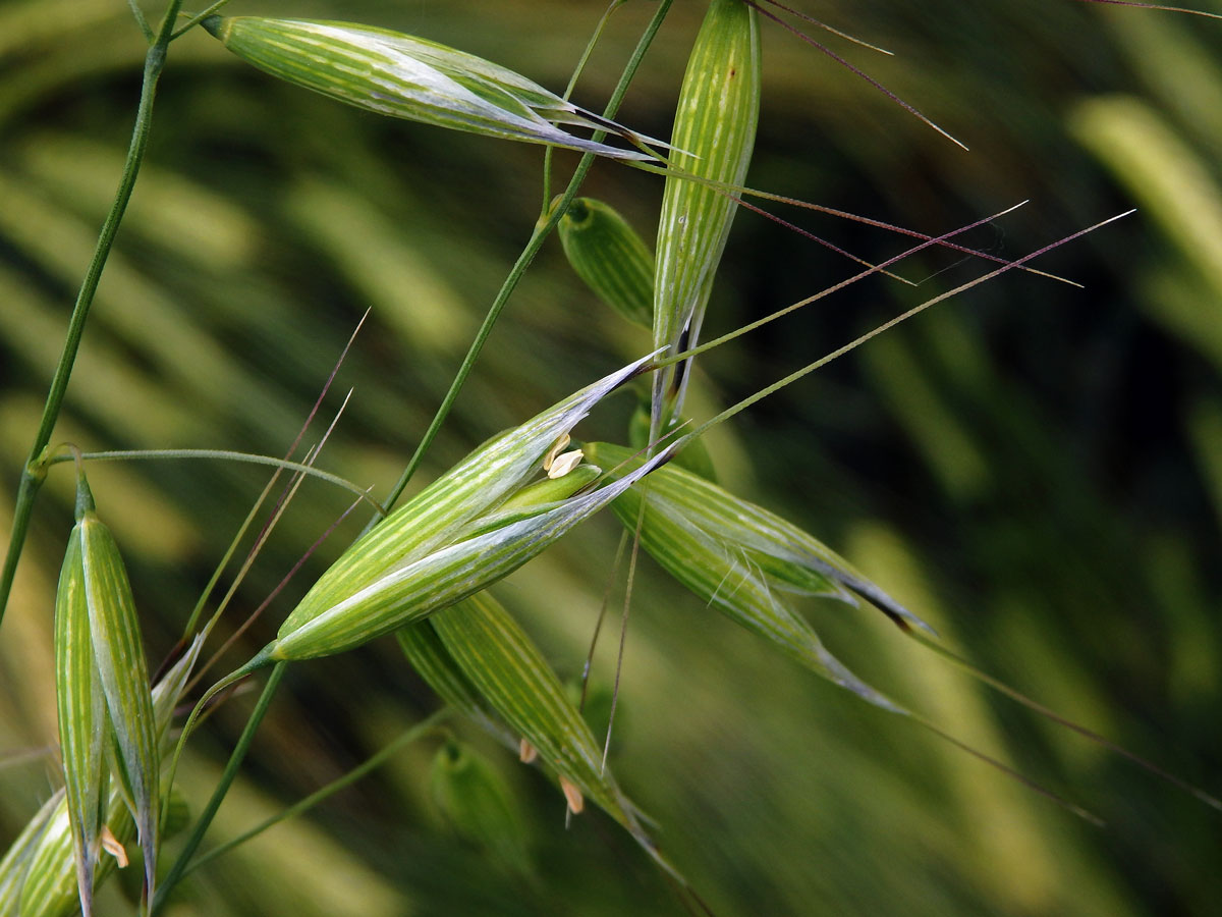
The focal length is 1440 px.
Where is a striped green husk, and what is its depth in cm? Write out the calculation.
Position in the image: (408, 78)
Opposite edges: (203, 23), (647, 155)
Size in pixels = sqrt((647 - 203)**2 + (155 - 23)**2) = 463 px
Actual size ~ 2.4 cm
Distance from the camera = focal length * actual size / size in pixels = 1440 * 2.4 / 463 = 7.5 cm
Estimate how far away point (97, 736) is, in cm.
8.0
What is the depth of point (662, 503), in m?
0.087
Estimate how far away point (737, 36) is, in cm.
8.3
